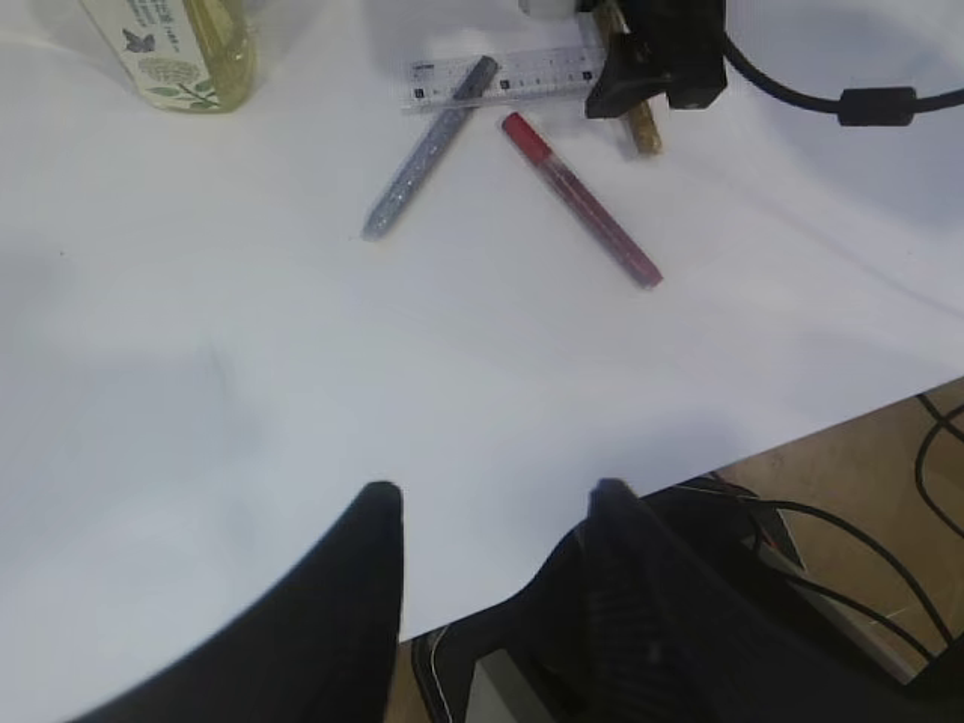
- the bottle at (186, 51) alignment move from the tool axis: Left: 14 cm, up: 7 cm.
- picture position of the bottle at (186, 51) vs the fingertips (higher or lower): Higher.
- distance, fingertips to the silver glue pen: 34 cm.
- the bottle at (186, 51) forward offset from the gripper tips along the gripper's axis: 28 cm.
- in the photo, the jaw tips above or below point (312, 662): Above.
